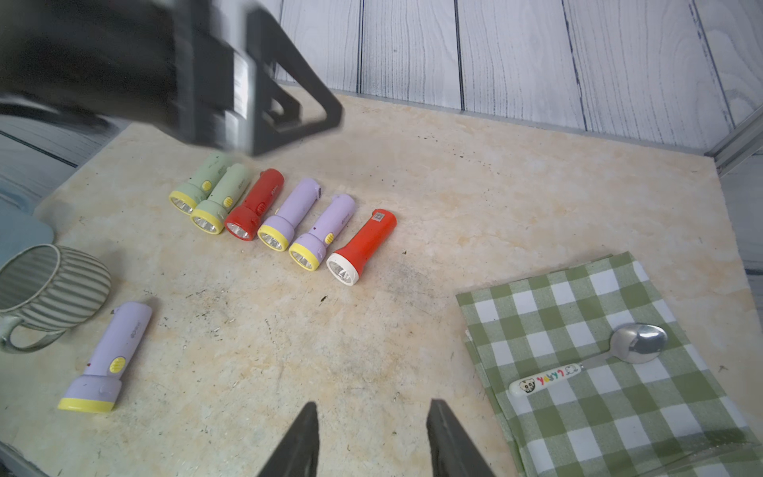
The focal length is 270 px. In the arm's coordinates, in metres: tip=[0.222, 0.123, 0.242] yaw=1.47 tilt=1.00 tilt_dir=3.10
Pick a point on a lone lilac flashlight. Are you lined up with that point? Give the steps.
Lone lilac flashlight: at (119, 351)
Going straight down, the gripper lands at: (395, 418)
Offset right in the picture ≈ -0.331 m
Offset up in the picture ≈ 0.062 m
Picture right, in the arm's axes = (cos(yaw), sin(yaw)) = (cos(1.47), sin(1.47)) = (0.101, 0.995)
Picture up, in the arm's axes = (-sin(yaw), cos(yaw)) = (-0.995, 0.101)
Move = offset right × picture right + offset up × picture up = -0.331 × (0.101, 0.995) + 0.062 × (-0.995, 0.101) = (-0.095, -0.323) m
Target = tip + move = (0.222, 0.123) + (-0.095, -0.323) = (0.127, -0.200) m
Distance to move = √((-0.095)² + (-0.323)²) = 0.337 m
Lined up (within 0.02 m)? 0.337 ≥ 0.02, so no
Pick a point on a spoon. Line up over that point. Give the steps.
Spoon: at (636, 343)
Going straight down, the gripper lands at: (395, 418)
Offset right in the picture ≈ 0.254 m
Offset up in the picture ≈ 0.066 m
Picture right, in the arm's axes = (cos(yaw), sin(yaw)) = (cos(1.47), sin(1.47)) = (0.101, 0.995)
Picture up, in the arm's axes = (-sin(yaw), cos(yaw)) = (-0.995, 0.101)
Move = offset right × picture right + offset up × picture up = 0.254 × (0.101, 0.995) + 0.066 × (-0.995, 0.101) = (-0.040, 0.259) m
Target = tip + move = (0.222, 0.123) + (-0.040, 0.259) = (0.182, 0.382) m
Distance to move = √((-0.040)² + 0.259²) = 0.262 m
Already lined up (within 0.02 m)? 0.262 ≥ 0.02, so no
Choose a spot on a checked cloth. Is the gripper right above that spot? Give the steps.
Checked cloth: at (578, 297)
Going straight down, the gripper lands at: (395, 418)
Offset right in the picture ≈ 0.219 m
Offset up in the picture ≈ 0.117 m
Picture right, in the arm's axes = (cos(yaw), sin(yaw)) = (cos(1.47), sin(1.47)) = (0.101, 0.995)
Picture up, in the arm's axes = (-sin(yaw), cos(yaw)) = (-0.995, 0.101)
Move = offset right × picture right + offset up × picture up = 0.219 × (0.101, 0.995) + 0.117 × (-0.995, 0.101) = (-0.094, 0.230) m
Target = tip + move = (0.222, 0.123) + (-0.094, 0.230) = (0.128, 0.353) m
Distance to move = √((-0.094)² + 0.230²) = 0.248 m
Lined up (within 0.02 m)? 0.248 ≥ 0.02, so no
